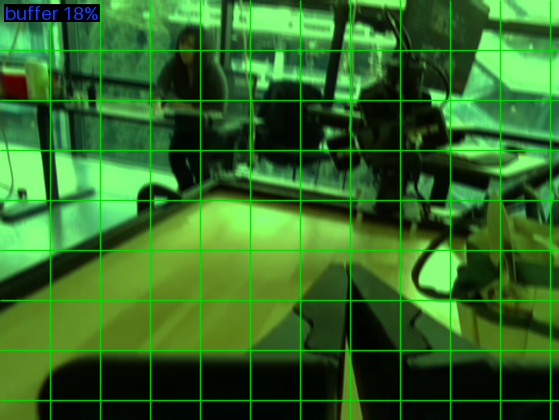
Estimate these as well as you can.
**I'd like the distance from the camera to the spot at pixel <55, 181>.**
3.06 m

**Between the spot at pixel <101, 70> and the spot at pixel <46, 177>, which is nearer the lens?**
The spot at pixel <46, 177>

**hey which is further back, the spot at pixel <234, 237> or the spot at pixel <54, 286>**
The spot at pixel <234, 237>

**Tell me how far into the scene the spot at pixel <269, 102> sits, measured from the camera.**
2.89 m

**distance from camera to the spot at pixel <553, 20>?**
2.95 m

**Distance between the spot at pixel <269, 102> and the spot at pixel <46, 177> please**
1.81 m

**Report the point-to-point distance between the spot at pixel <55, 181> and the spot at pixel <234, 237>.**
2.97 m

